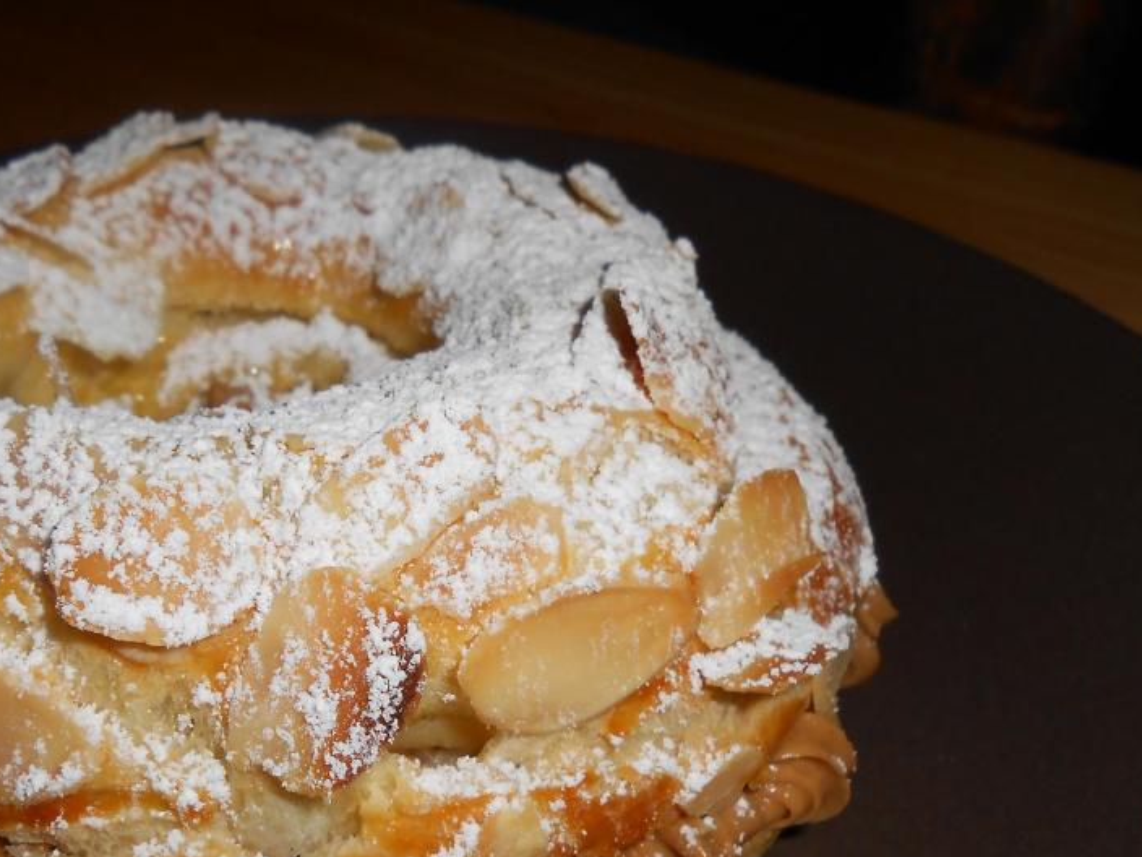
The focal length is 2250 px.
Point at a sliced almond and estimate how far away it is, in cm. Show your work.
Pixel: (575, 658)
Edges: (469, 700), (691, 609)
Size in pixels = sqrt((691 - 469)^2 + (700 - 609)^2) = 240 px
Actual size ≈ 1.9 cm
Depth = focal length * actual size / size in pixels = 2250 * 1.9 / 240 = 17.8 cm
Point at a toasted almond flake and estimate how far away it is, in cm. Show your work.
Pixel: (321, 682)
Edges: (273, 776), (370, 589)
Size in pixels = sqrt((370 - 273)^2 + (776 - 589)^2) = 211 px
Actual size ≈ 1.7 cm
Depth = focal length * actual size / size in pixels = 2250 * 1.7 / 211 = 18.1 cm
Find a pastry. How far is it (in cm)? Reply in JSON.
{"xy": [234, 602], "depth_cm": 17.7}
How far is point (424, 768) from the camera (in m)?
0.183
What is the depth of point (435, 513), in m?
0.180
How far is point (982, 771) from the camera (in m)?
0.215
